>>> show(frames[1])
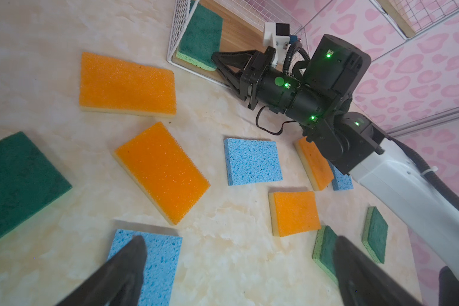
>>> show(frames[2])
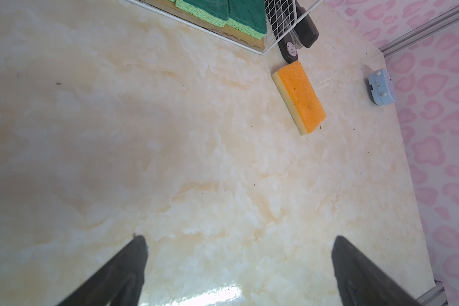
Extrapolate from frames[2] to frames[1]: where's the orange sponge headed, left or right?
left
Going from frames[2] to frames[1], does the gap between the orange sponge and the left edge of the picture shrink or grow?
shrink
